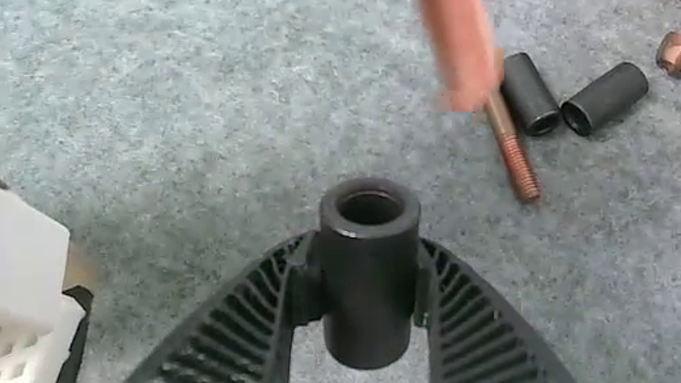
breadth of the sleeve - 0.025 m
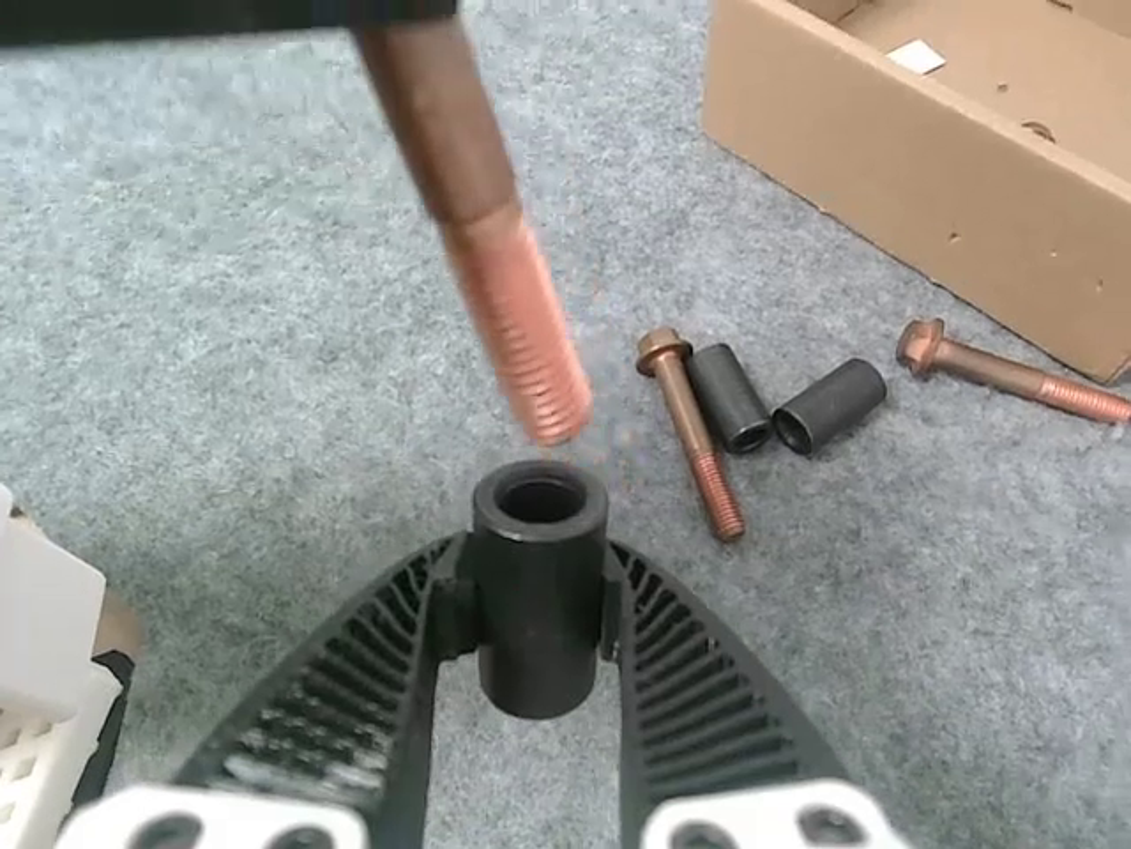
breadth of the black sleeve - 0.019 m
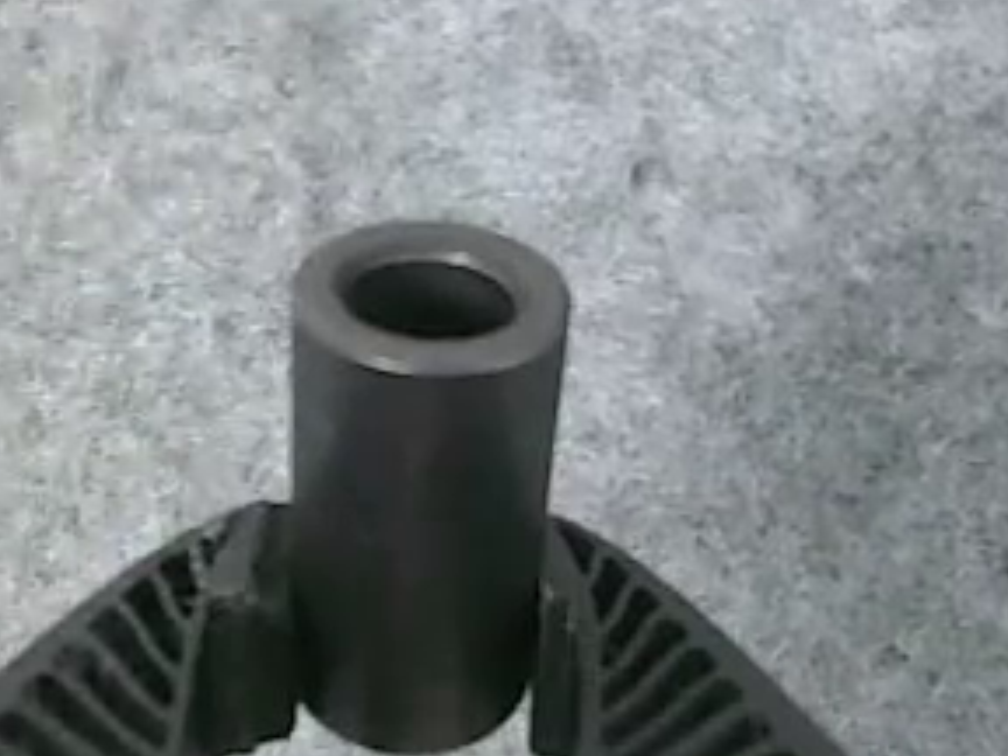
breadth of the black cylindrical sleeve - 0.019 m
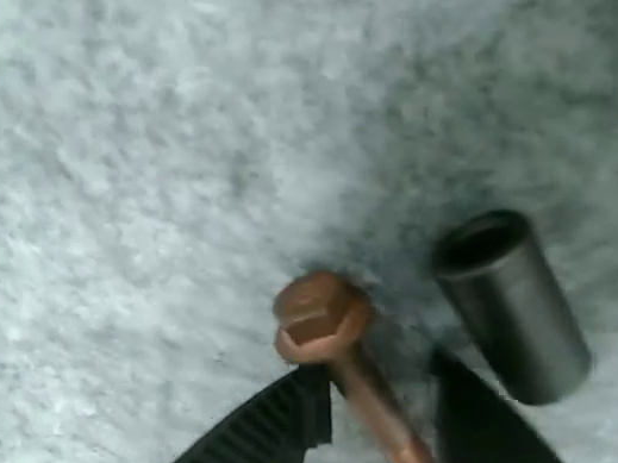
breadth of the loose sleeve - 0.017 m
